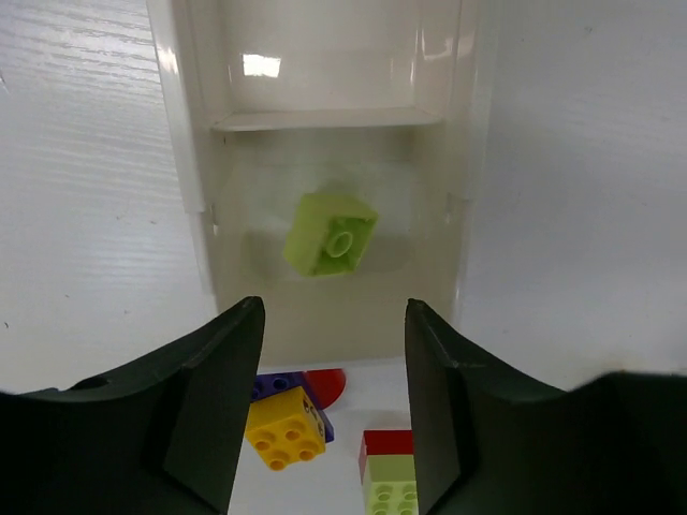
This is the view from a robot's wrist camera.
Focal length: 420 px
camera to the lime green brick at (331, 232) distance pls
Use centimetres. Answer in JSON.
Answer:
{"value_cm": 18.7}
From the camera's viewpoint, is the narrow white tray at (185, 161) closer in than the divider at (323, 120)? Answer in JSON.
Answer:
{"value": true}
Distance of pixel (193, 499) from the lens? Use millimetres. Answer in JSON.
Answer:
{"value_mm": 90}
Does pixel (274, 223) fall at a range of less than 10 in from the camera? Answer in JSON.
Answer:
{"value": true}
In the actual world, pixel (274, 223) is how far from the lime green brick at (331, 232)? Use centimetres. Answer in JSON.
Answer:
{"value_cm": 3.4}
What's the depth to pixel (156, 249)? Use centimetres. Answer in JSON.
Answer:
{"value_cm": 20.9}
